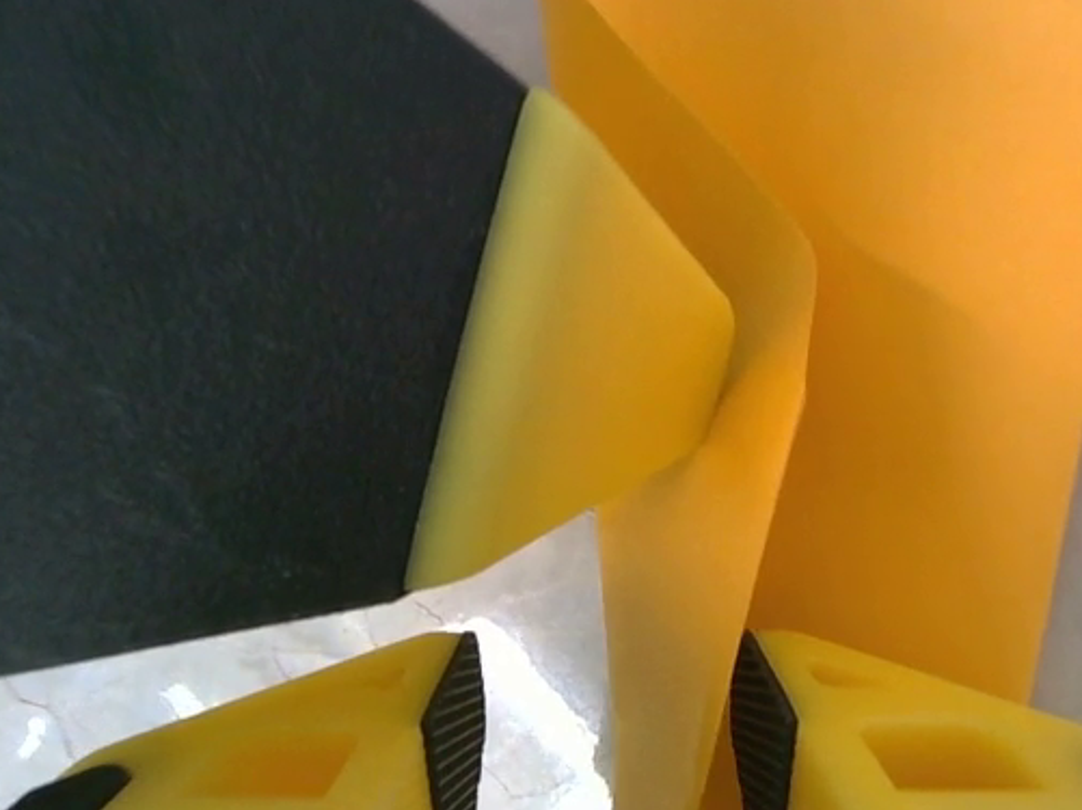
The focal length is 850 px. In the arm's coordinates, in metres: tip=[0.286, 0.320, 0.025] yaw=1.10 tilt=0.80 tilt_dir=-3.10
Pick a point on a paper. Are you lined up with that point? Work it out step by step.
Paper: at (951, 223)
Where the gripper would land if it went straight down: (642, 664)
Gap right in the picture ~ 0.039 m
Gap up in the picture ~ 0.048 m
Picture right, in the arm's axes = (cos(yaw), sin(yaw)) = (cos(1.10), sin(1.10)) = (0.454, 0.891)
Picture up, in the arm's axes = (-sin(yaw), cos(yaw)) = (-0.891, 0.454)
Move = gap right * picture right + gap up * picture up = 0.039 * (0.454, 0.891) + 0.048 * (-0.891, 0.454) = (-0.025, 0.057) m
Goal = tip + move = (0.286, 0.320) + (-0.025, 0.057) = (0.261, 0.377) m
Length of the move = sqrt((-0.025)**2 + 0.057**2) = 0.062 m
Lined up (within 0.02 m)? 0.062 >= 0.02, so no
